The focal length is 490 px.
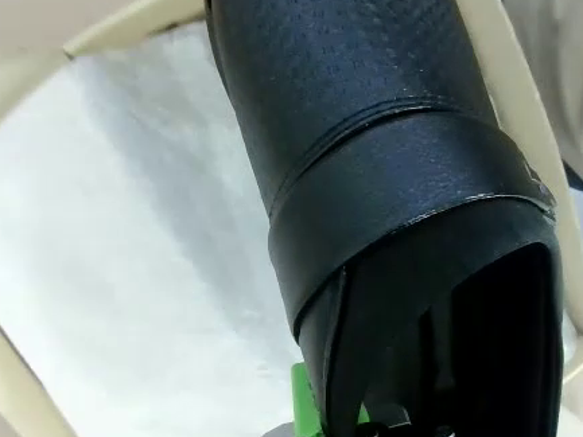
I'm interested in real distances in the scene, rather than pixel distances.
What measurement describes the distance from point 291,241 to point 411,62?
0.154 feet

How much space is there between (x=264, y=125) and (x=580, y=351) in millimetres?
311

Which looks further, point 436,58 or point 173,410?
point 173,410

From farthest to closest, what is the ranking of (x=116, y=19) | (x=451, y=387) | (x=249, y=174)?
(x=249, y=174), (x=116, y=19), (x=451, y=387)

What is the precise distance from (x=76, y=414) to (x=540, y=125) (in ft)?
1.245

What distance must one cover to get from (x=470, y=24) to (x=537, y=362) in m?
0.229

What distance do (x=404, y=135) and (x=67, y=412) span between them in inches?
13.80

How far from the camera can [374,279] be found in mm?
88

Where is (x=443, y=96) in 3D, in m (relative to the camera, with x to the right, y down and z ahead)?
(0.033, -0.027, 0.101)

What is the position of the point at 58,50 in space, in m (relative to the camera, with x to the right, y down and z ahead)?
(-0.108, -0.079, 0.202)

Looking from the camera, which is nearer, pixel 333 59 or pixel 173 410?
pixel 333 59

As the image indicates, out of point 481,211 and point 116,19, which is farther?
point 116,19

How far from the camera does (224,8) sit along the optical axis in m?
0.119

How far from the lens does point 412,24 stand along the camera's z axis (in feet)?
0.340

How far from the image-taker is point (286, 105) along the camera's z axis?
10.7 cm

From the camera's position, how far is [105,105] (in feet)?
0.731

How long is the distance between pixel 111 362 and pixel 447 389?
0.237 m

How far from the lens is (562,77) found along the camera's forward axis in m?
0.414

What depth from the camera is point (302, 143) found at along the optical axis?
10.4 centimetres

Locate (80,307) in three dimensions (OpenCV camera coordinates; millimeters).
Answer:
(-130, 55, 279)

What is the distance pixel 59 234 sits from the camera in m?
0.256

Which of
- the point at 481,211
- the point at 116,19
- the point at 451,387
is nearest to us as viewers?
the point at 481,211

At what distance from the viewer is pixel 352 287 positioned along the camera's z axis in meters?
0.089
